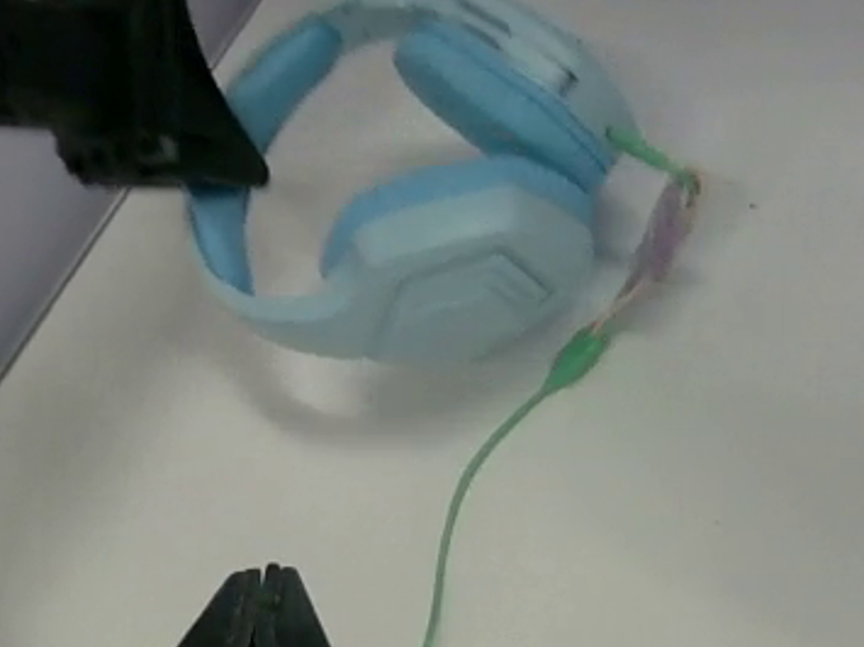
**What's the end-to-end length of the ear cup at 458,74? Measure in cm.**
roughly 11.1 centimetres

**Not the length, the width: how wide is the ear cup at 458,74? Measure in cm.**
roughly 3.7 centimetres

